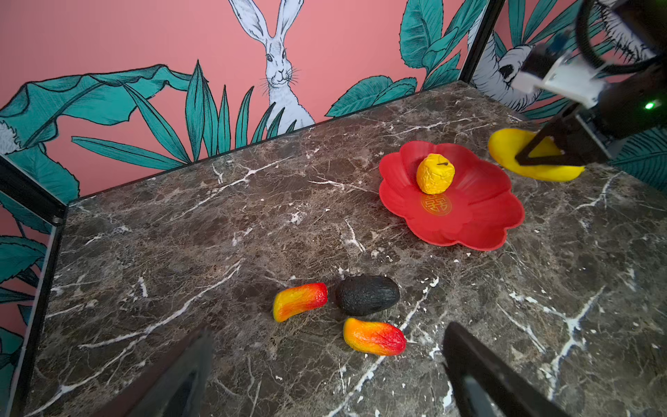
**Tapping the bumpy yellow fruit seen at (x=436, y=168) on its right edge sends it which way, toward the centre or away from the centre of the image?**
toward the centre

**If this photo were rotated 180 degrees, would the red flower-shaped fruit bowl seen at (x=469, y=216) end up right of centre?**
no

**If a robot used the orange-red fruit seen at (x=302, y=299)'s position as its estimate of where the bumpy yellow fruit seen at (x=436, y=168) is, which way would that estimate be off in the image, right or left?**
left

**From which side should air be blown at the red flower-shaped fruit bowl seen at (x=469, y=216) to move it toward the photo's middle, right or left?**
right

